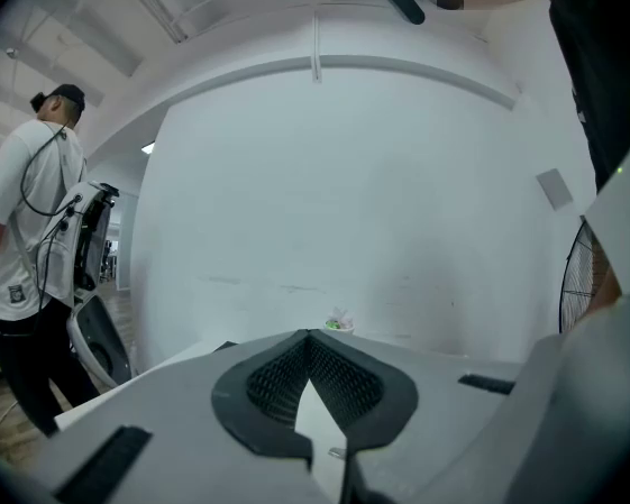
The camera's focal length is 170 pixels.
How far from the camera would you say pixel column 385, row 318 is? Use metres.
0.552 metres
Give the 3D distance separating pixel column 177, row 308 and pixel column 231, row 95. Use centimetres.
114.5 centimetres
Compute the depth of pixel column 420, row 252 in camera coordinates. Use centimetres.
54.8 centimetres
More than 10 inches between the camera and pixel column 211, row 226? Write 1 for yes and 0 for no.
1
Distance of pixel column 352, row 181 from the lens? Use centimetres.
58.1 centimetres
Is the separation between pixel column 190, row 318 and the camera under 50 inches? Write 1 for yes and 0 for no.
1
